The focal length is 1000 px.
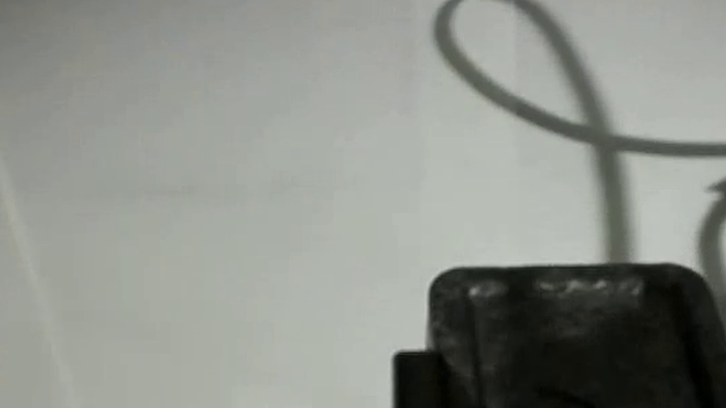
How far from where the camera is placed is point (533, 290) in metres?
0.17

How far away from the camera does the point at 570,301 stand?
16.6 cm

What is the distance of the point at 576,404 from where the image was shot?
15.3 cm

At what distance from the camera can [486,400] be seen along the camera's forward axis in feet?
0.51

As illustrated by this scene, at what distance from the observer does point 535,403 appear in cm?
15.4

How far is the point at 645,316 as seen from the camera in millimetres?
163

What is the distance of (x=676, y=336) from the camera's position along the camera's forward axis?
16.0 centimetres

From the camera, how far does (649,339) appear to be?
6.29 inches
